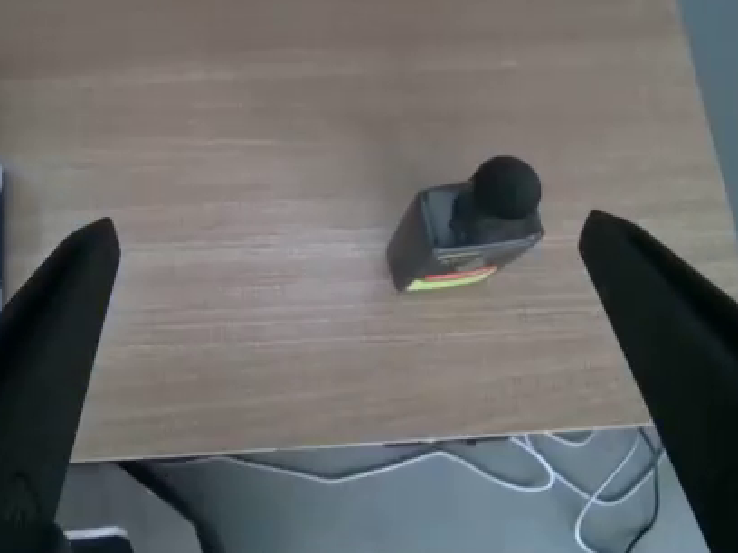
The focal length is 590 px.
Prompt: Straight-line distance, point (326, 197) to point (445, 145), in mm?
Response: roughly 99 mm

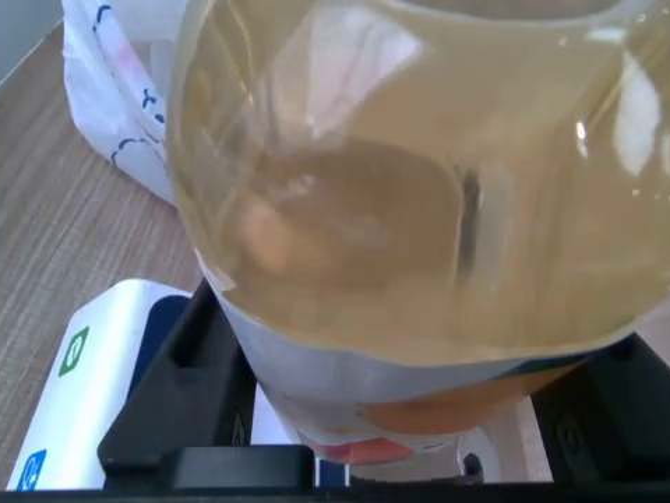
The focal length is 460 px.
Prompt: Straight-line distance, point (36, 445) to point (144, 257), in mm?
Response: roughly 108 mm

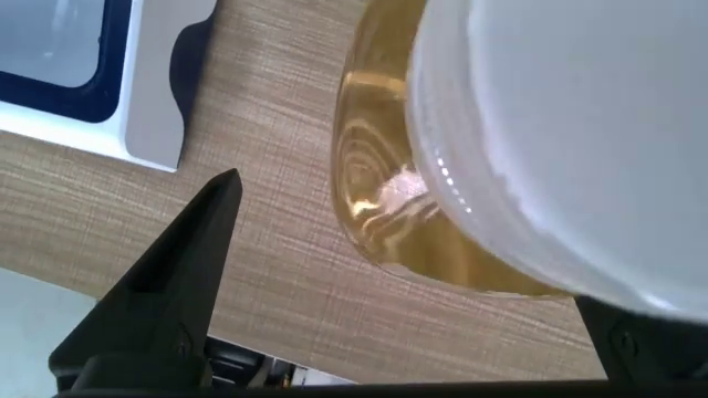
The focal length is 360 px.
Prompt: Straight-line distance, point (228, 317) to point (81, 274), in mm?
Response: roughly 86 mm

